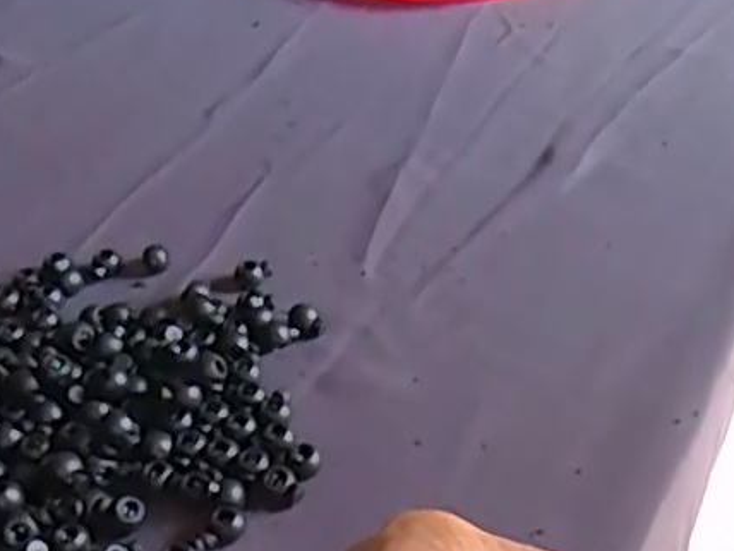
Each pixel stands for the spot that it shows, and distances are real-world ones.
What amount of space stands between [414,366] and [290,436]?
0.242 ft

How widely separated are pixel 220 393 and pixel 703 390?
0.763ft

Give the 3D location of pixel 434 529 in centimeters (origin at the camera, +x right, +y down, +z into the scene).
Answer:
(1.5, 5.6, 22.3)

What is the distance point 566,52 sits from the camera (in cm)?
72.9

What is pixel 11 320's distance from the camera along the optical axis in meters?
0.54

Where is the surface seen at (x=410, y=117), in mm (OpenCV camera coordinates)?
(30, -103, 663)

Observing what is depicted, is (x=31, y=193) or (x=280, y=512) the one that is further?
(x=31, y=193)

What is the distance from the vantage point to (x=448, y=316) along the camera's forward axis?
53.1 centimetres

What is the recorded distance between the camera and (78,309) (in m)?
0.54

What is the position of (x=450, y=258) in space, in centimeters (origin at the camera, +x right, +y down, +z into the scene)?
(4.8, -0.9, 56.9)

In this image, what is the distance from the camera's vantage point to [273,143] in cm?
64.9

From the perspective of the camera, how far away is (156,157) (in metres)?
0.66

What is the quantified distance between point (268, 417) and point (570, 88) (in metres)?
0.36

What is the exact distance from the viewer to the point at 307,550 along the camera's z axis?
42.5 cm

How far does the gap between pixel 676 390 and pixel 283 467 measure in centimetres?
19.3

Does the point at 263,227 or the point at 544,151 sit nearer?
the point at 263,227

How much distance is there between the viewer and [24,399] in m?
0.49

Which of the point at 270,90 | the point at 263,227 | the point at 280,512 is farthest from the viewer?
the point at 270,90

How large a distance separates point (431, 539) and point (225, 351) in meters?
0.30

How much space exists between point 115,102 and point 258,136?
4.78 inches

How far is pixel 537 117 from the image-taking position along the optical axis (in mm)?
669

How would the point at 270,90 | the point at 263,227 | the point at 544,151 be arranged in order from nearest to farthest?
the point at 263,227 < the point at 544,151 < the point at 270,90

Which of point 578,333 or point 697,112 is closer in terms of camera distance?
point 578,333
